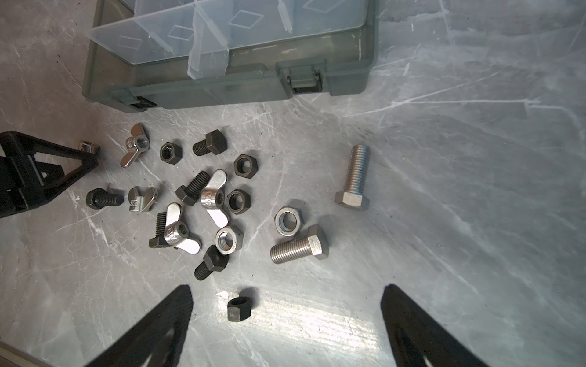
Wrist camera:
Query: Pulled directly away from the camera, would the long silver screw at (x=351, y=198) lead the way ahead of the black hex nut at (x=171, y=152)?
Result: No
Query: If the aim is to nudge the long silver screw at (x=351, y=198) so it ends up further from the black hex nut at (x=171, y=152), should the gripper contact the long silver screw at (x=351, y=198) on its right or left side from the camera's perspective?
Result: Left
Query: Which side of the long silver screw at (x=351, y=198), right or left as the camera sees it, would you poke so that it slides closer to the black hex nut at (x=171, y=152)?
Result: Right
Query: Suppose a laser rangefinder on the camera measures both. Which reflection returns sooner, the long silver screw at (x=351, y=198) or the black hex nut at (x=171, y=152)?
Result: The long silver screw
